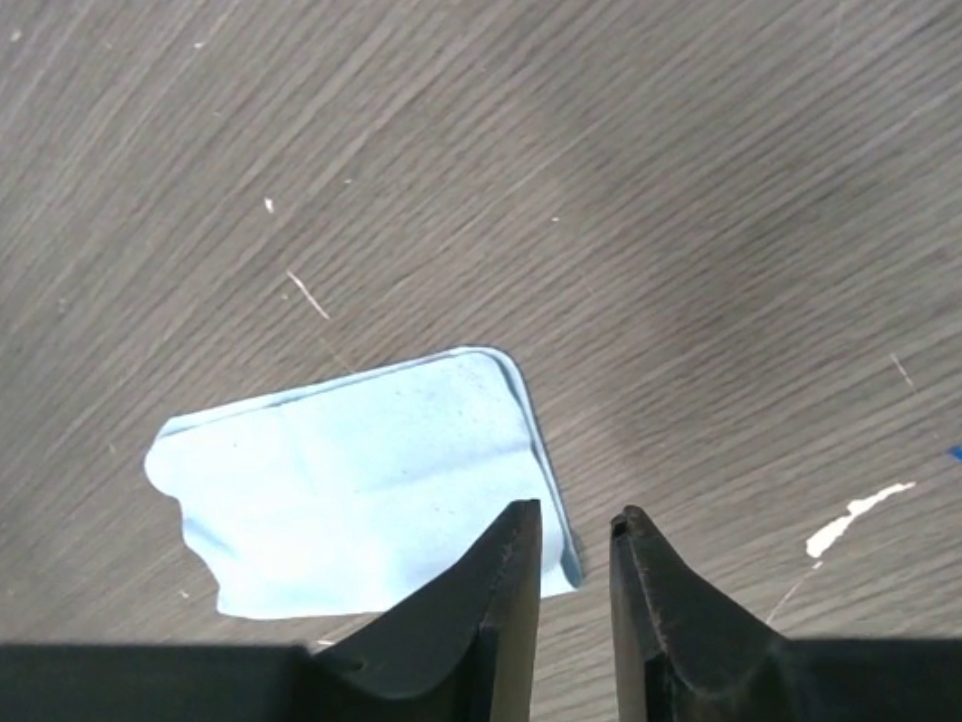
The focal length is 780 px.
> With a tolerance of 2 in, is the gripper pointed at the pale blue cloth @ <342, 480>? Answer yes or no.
no
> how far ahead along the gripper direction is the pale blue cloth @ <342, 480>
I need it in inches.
Roughly 2.0 in ahead of the tips.
